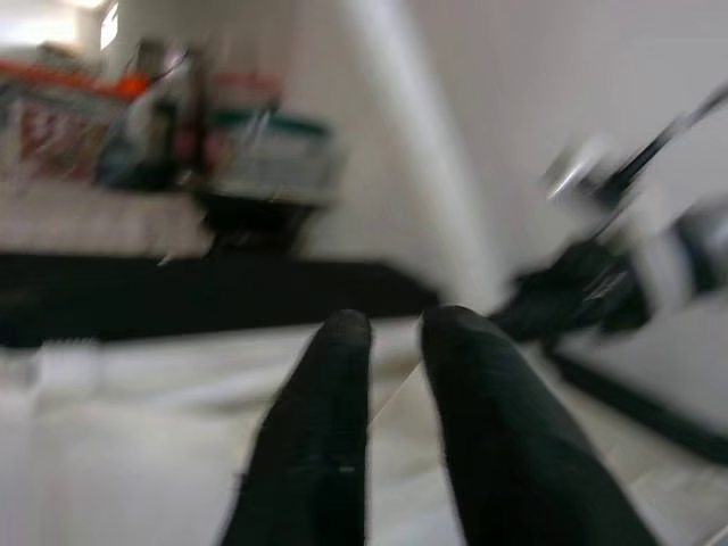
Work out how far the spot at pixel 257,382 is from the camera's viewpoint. 37.3 cm.
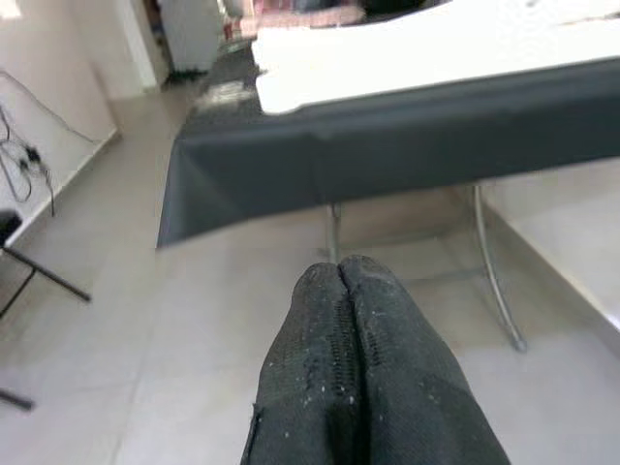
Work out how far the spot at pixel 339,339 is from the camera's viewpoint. 6.6 cm.
